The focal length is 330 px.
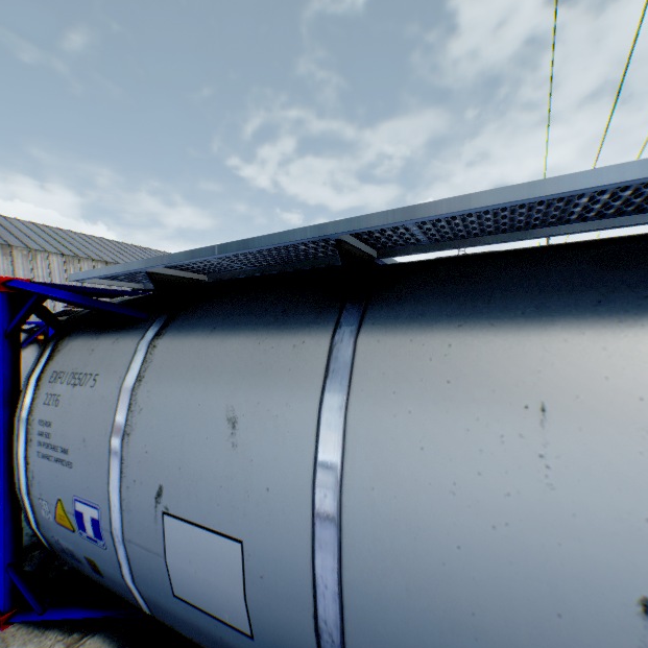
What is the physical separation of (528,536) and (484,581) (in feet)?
0.72

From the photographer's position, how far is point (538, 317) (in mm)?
1267

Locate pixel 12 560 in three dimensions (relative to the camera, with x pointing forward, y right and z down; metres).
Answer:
(2.88, -2.73, 2.07)

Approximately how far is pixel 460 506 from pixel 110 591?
3.71m

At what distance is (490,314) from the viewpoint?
1.36 metres

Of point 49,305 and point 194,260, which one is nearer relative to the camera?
point 194,260

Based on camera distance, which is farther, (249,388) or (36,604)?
(36,604)

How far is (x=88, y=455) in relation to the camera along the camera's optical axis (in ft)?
7.43

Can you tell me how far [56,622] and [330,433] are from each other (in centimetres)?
348

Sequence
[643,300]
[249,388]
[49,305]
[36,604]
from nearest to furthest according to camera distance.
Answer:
1. [643,300]
2. [249,388]
3. [36,604]
4. [49,305]

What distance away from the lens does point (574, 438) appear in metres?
1.05

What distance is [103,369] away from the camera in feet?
7.88

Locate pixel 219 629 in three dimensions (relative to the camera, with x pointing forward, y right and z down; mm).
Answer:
(1766, -558, 1637)

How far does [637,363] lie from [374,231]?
1.11 m

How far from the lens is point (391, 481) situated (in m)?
1.28

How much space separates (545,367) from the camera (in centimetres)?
117

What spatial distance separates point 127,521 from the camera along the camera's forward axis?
2045 mm

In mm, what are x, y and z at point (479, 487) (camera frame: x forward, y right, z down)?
(1141, 534, 563)

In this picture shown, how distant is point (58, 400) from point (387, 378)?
2.61 metres

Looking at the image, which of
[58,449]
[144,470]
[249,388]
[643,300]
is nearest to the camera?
[643,300]

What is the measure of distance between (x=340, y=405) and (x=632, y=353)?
3.37 ft

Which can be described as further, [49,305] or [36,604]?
[49,305]

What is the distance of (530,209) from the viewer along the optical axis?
1385 mm
